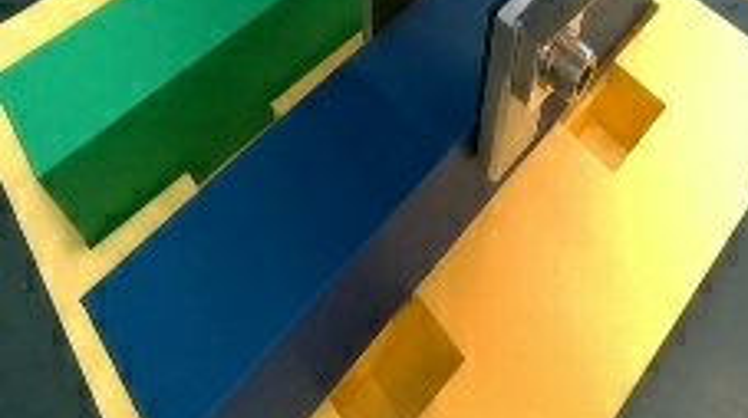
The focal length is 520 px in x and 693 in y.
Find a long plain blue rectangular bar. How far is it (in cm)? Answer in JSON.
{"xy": [232, 324], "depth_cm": 10.2}
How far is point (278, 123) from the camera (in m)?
0.13
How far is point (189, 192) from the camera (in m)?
0.17
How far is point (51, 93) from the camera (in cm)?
14.7
